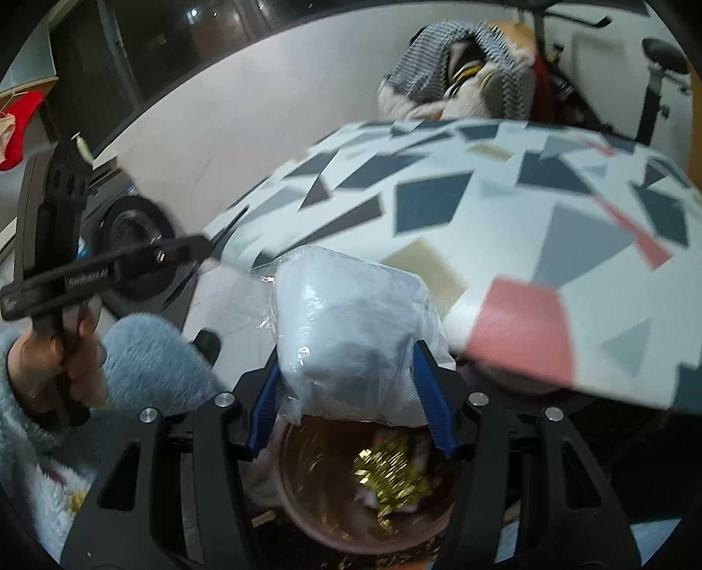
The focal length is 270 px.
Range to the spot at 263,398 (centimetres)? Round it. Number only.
8
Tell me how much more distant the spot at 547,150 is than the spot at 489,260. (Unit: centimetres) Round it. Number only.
11
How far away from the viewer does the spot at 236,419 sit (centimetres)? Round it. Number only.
7
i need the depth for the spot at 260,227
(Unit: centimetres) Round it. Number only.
40
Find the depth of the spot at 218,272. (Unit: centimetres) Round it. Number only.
143
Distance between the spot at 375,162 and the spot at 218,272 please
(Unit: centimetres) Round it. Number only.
128
